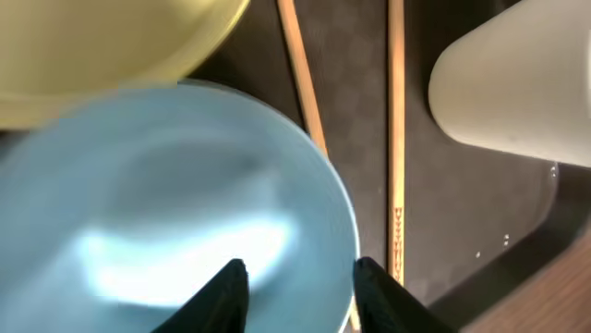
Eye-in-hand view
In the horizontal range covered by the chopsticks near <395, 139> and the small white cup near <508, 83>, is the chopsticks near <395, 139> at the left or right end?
left
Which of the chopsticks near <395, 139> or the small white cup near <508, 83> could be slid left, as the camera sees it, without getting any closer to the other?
the chopsticks
